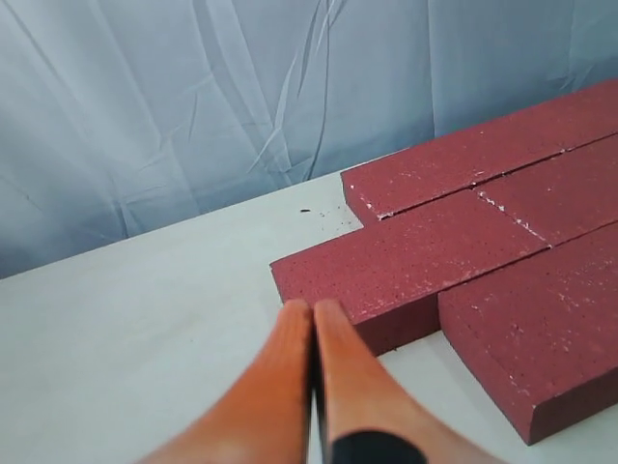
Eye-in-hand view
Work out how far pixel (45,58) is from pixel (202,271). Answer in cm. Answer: 32.3 cm
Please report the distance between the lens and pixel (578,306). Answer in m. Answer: 0.373 m
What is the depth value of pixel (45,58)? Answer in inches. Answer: 23.2 in
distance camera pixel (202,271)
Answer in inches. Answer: 23.0 in
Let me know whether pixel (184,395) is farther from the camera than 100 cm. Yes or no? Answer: no
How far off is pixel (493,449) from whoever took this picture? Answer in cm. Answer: 34.7 cm
